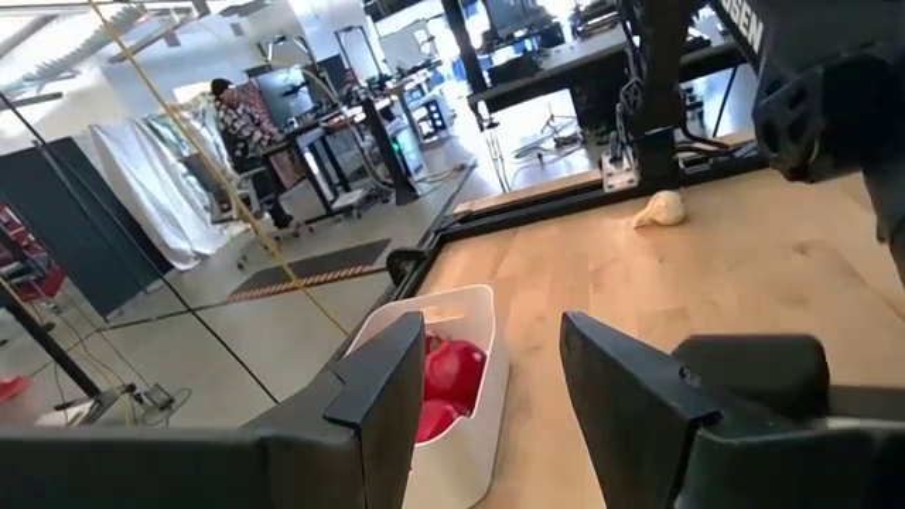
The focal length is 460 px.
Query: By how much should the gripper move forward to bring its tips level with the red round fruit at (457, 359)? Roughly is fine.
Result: around 251 millimeters
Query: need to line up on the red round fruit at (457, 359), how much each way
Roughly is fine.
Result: left: 10 millimeters, down: 165 millimeters
